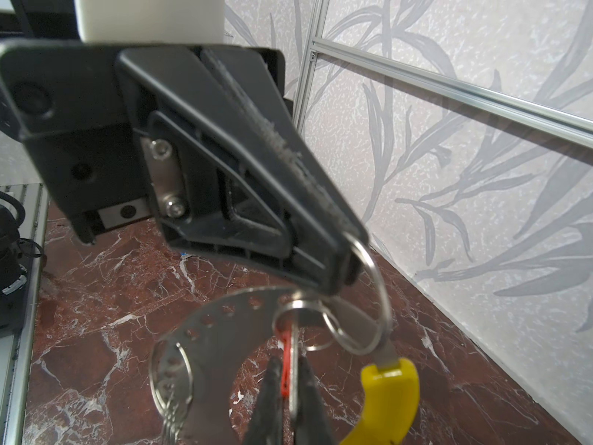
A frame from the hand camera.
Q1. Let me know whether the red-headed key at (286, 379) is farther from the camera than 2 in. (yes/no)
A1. Yes

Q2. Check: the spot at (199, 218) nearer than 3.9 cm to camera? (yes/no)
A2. No

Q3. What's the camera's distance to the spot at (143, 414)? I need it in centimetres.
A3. Approx. 32 cm

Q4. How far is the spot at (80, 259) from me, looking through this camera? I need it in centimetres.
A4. Approx. 47 cm

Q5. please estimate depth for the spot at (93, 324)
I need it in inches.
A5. Approx. 15 in

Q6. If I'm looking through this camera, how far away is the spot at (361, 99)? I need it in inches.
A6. Approx. 28 in

